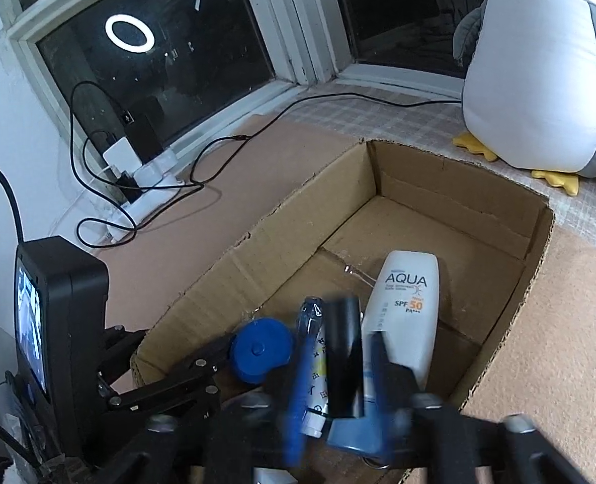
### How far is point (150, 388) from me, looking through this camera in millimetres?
about 145 millimeters

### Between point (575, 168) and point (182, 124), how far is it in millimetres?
about 575 millimeters

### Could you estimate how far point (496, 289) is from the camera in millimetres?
about 184 millimeters

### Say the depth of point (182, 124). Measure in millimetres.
about 502 millimeters

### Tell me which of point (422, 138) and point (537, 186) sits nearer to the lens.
point (537, 186)

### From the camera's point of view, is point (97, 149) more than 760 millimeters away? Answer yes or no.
no

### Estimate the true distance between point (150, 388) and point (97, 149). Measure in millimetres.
about 386 millimeters

